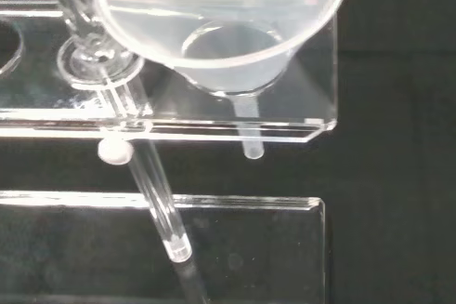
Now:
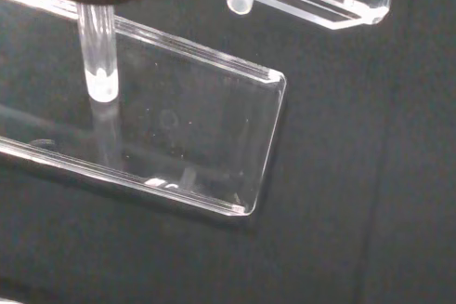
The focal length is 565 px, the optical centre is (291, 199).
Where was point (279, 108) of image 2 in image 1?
[324, 226]
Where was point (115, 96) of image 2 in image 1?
[190, 254]
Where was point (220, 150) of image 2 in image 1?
[283, 273]
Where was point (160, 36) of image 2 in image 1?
[215, 200]
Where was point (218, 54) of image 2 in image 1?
[264, 199]
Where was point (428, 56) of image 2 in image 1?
[442, 147]
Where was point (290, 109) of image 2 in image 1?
[334, 224]
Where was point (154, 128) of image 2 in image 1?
[226, 271]
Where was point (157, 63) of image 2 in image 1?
[218, 220]
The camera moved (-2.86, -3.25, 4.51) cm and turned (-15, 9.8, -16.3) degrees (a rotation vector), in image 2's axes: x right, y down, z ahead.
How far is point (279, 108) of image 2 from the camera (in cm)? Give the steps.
In image 1: (324, 226)
Lens distortion: small
With the camera's turn undone = (324, 226) rotated by (15, -9.8, 16.3) degrees = (240, 72)
Disparity in x = 240 − 279 = -39 px
Pixels from centre = 240 − 291 = -51 px
Depth = (focal length × move right − pixels from centre × move ahead) / disparity = (565 × (-2.86) − (-51) × 4.51) / (-39) = (-1615.9 − (-230.01)) / (-39) = -1385.89 / (-39) = 35.5 cm
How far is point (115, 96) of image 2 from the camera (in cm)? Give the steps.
In image 1: (190, 254)
Lens distortion: small
With the camera's turn undone = (190, 254) rotated by (15, -9.8, 16.3) degrees = (94, 58)
Disparity in y = 58 − 96 = -38 px
Pixels from centre = 58 − 199 = -141 px
Depth = (focal length × move down − pixels from centre × move ahead) / disparity = (565 × (-3.25) − (-141) × 4.51) / (-38) = (-1836.25 − (-635.91)) / (-38) = -1200.34 / (-38) = 31.6 cm
